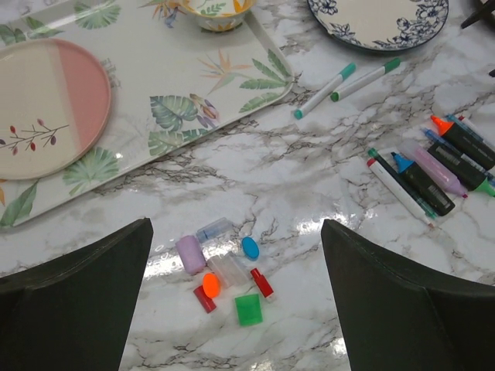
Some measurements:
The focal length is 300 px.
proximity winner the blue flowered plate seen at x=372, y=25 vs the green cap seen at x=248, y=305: green cap
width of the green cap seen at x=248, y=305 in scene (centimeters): 2.5
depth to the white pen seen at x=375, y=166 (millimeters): 386
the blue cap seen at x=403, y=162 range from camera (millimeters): 385
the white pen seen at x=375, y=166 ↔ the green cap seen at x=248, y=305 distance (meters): 0.232
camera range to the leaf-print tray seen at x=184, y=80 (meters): 0.427
